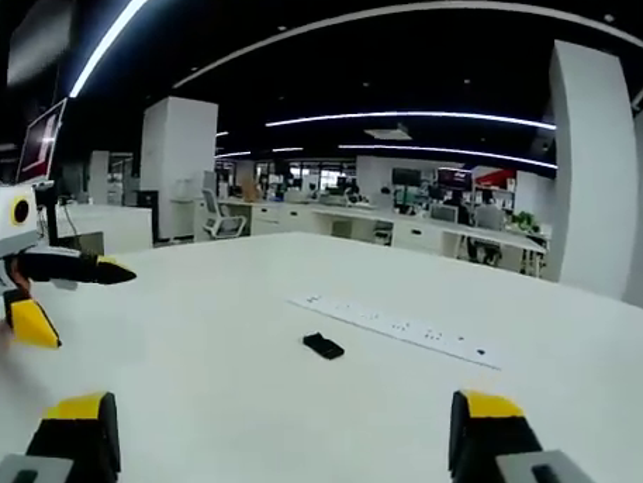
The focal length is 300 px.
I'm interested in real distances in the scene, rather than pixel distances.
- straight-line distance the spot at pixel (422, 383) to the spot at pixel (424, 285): 31.5 centimeters
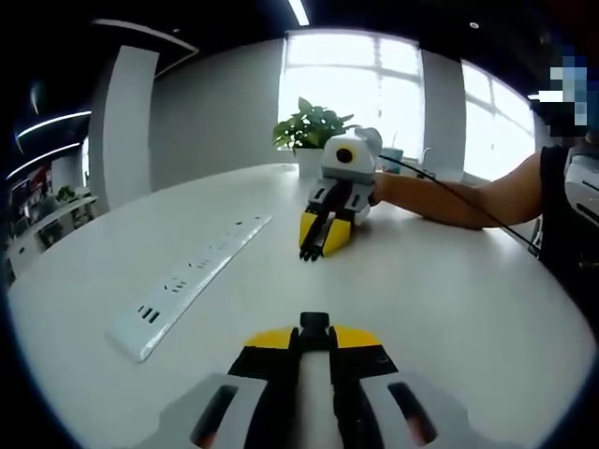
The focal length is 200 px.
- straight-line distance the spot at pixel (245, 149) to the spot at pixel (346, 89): 143.2 centimeters
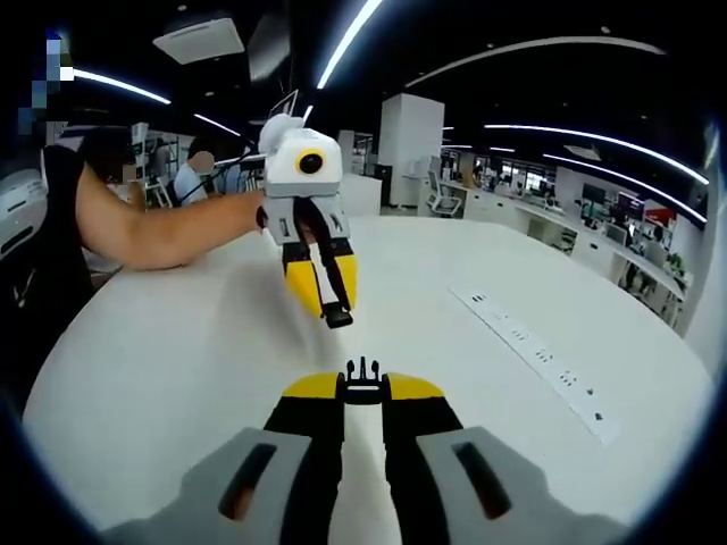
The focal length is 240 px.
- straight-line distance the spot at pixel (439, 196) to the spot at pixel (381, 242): 285.0 centimeters
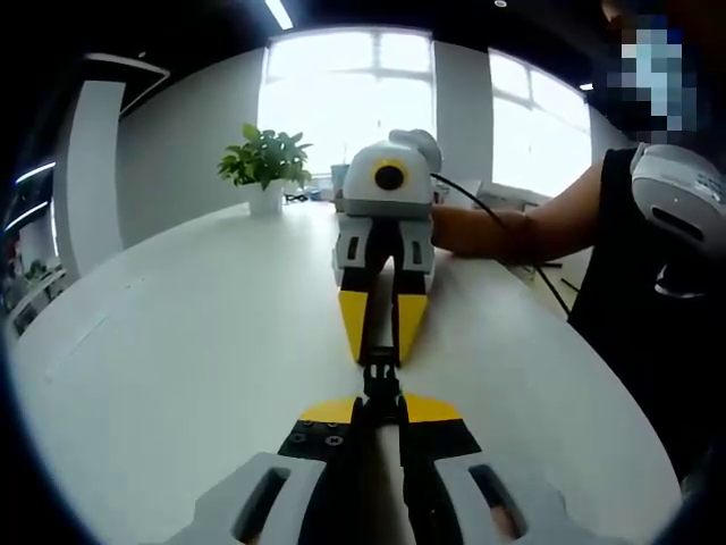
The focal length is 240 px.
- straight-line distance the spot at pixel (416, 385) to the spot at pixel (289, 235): 44.4 centimeters
